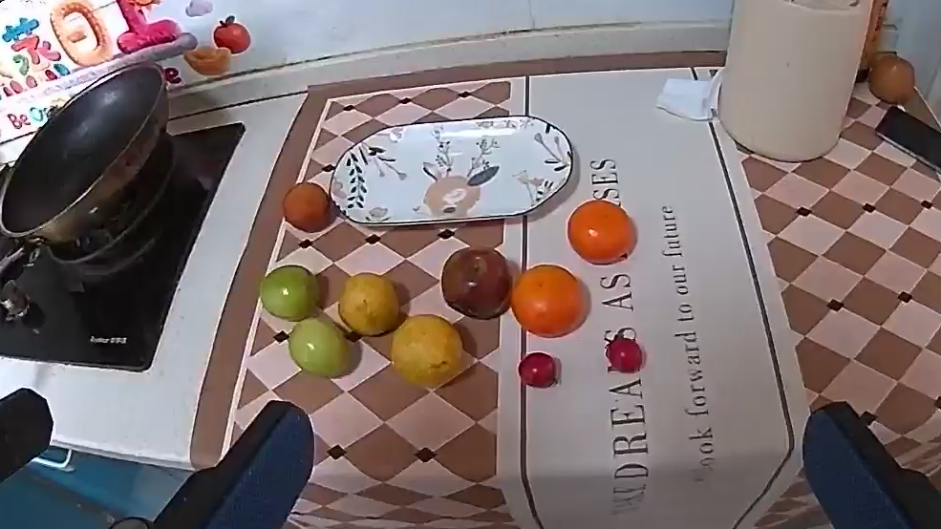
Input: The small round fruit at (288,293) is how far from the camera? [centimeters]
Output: 53.5 cm
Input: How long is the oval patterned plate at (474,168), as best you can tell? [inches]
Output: 11.1 in
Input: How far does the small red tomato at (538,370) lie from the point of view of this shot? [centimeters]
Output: 49.1 cm
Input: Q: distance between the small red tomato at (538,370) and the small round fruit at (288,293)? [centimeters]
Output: 25.8 cm
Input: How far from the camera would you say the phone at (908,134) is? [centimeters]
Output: 65.8 cm
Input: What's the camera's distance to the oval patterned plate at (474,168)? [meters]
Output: 0.668 m
